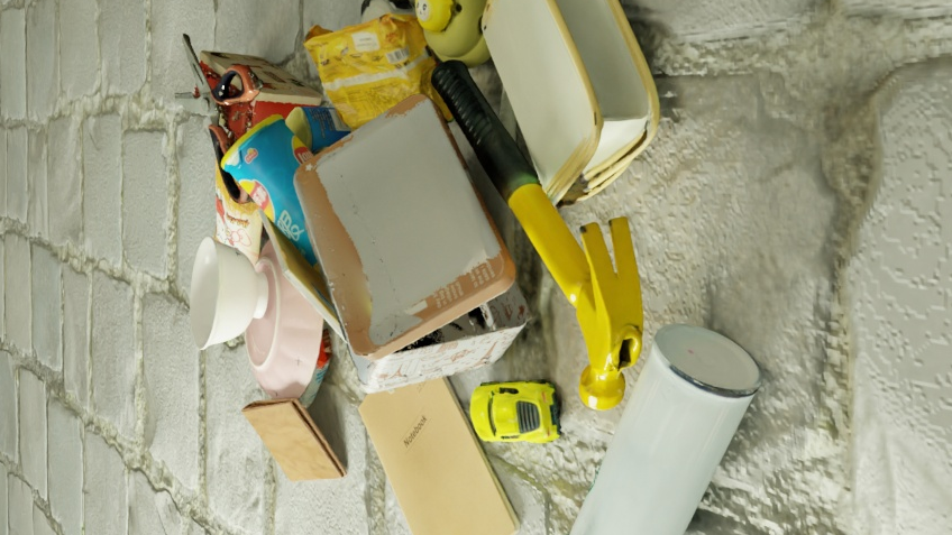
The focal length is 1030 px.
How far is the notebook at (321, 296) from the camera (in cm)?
93.2
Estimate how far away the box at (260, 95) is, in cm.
113.8
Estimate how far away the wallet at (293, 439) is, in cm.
109.7
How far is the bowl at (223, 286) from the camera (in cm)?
108.8
